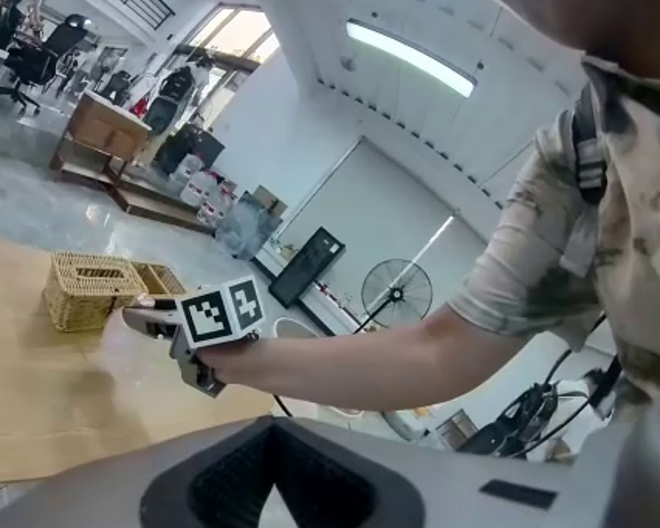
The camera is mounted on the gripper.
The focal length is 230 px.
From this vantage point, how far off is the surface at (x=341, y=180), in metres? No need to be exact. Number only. 3.7
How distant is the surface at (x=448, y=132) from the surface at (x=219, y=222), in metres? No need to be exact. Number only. 3.3
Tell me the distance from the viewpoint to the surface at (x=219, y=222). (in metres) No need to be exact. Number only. 3.1
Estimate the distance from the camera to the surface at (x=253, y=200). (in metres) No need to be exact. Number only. 3.1
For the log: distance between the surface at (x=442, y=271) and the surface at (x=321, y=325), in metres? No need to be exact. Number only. 1.9
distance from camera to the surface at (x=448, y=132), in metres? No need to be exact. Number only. 2.8
